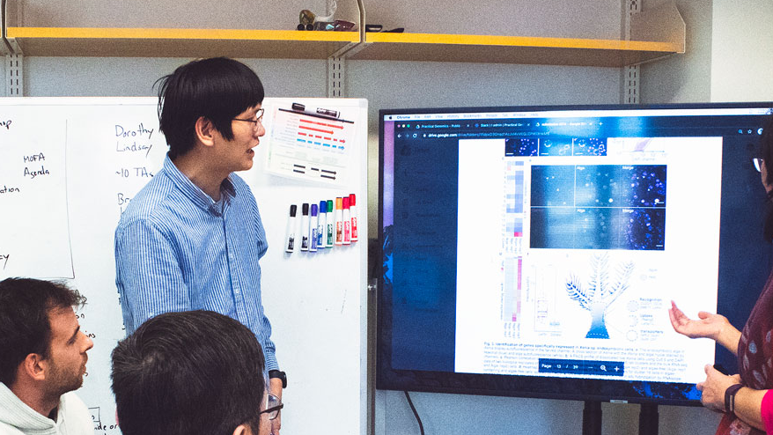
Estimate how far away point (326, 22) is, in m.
2.47
